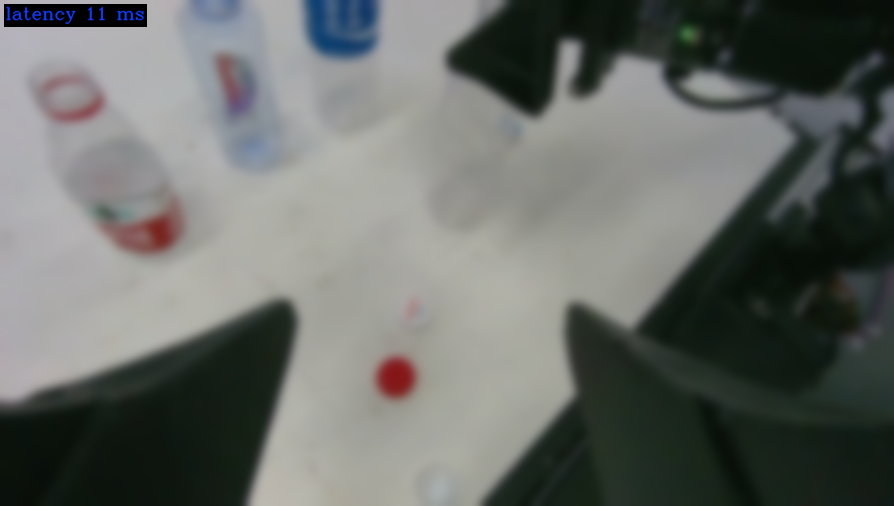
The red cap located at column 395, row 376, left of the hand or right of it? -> left
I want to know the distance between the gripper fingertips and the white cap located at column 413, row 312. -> 26 cm
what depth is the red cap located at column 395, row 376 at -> 38 cm
